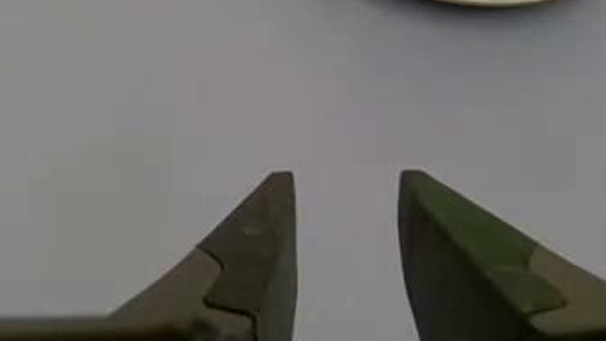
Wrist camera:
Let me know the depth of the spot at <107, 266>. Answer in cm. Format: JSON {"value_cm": 27.6}
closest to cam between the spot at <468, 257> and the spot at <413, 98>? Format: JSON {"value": "spot at <468, 257>"}
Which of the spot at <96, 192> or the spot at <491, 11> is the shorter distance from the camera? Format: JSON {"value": "spot at <96, 192>"}
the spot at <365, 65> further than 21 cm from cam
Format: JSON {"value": true}
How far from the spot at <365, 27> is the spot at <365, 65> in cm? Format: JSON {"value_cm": 2.8}
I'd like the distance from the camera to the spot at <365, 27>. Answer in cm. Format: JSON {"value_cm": 34.7}
